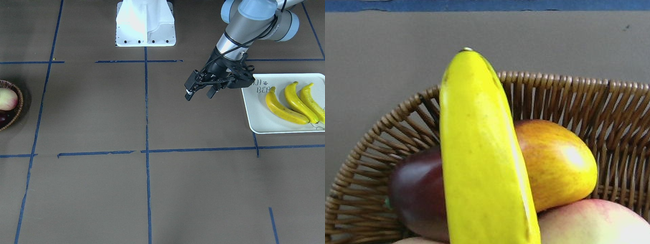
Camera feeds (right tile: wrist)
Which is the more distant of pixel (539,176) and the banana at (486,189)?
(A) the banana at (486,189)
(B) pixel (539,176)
(B)
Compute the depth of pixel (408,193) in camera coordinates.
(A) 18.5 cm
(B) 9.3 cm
(A)
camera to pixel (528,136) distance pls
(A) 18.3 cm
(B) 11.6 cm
(A)
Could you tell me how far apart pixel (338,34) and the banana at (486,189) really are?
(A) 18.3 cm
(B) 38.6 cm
(A)
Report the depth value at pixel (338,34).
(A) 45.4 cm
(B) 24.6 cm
(B)
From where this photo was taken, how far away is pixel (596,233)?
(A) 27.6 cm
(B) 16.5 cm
(B)
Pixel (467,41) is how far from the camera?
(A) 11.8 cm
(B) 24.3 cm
(B)
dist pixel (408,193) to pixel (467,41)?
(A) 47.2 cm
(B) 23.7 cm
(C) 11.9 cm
(C)
